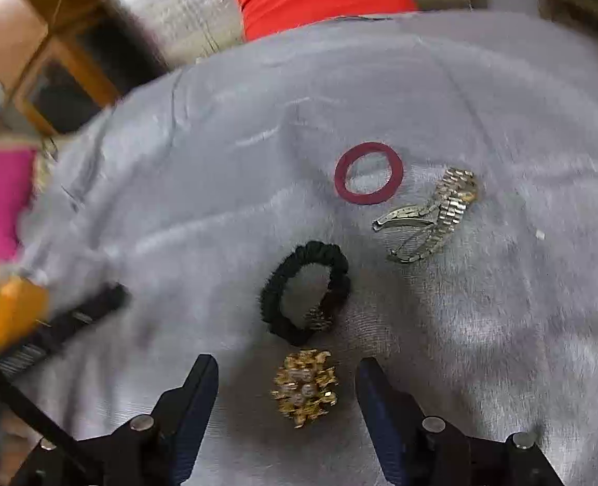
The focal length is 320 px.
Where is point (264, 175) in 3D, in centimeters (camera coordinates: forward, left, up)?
(28.2, 3.0, 6.1)

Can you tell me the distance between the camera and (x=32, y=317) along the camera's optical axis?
28.4 centimetres

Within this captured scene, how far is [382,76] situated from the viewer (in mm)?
324

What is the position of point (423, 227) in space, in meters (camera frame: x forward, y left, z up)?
(0.179, -0.073, 0.010)

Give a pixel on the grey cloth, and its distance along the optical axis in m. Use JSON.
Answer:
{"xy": [536, 328], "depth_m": 0.119}

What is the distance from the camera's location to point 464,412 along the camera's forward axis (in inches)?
4.37

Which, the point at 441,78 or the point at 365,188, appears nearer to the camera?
the point at 365,188

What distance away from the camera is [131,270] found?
0.297 m

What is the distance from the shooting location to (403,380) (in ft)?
0.433

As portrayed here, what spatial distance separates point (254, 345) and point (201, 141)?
33.8 cm

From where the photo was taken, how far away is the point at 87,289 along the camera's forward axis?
0.319 m

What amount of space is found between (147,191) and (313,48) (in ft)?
1.215

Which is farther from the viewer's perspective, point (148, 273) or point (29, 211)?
point (29, 211)

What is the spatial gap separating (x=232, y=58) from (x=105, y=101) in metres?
0.542

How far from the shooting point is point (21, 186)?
597 mm

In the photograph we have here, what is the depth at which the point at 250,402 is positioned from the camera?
0.156 metres

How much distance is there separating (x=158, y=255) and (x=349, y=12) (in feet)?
2.015

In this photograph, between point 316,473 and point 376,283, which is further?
point 376,283
